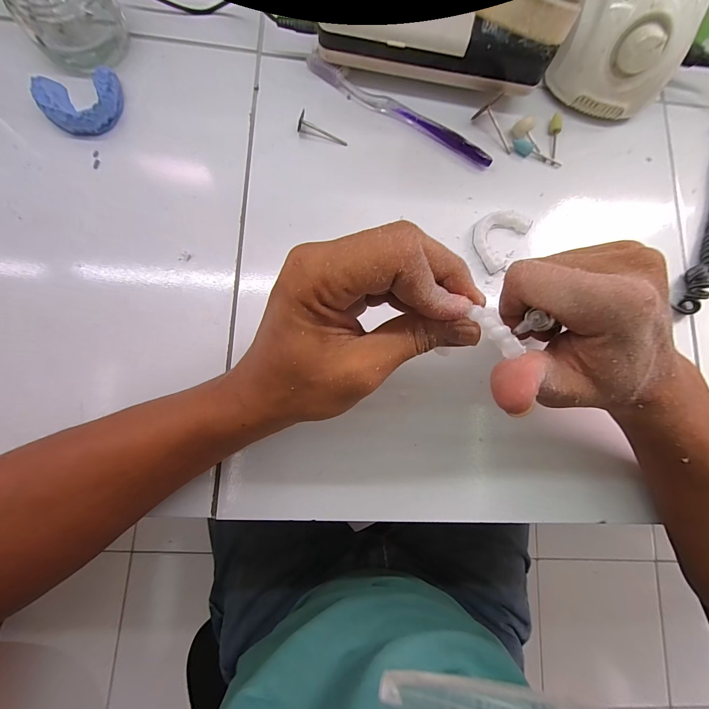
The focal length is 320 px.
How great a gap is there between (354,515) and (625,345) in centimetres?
20.7

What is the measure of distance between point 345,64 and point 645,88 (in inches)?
10.46

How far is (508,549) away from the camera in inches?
17.91

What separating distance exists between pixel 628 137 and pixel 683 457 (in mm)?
308

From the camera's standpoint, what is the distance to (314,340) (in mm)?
150

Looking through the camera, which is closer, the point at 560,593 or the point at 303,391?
the point at 303,391

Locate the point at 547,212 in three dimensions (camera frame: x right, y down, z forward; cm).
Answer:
(17.5, -12.9, 29.1)

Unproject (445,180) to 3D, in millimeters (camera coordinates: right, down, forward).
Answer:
(82, -157, 289)

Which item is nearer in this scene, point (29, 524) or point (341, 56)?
point (29, 524)

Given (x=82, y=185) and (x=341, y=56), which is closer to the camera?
(x=341, y=56)

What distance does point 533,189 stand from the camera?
0.30m

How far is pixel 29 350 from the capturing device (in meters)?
0.69

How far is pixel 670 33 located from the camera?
0.837 feet

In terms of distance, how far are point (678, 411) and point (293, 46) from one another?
1.357ft

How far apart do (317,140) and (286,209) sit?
7.1 cm

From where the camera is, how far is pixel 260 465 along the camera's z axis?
0.24 m

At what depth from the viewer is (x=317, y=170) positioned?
283mm

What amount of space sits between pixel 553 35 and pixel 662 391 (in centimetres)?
20.8

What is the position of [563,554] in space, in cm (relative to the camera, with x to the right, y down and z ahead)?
(62.6, 59.9, 96.0)

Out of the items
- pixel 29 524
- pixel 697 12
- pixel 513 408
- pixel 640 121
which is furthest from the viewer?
pixel 640 121

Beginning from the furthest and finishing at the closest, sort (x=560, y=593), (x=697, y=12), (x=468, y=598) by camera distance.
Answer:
(x=560, y=593) → (x=468, y=598) → (x=697, y=12)

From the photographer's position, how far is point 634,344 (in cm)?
15.3

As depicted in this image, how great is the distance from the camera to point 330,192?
0.929ft
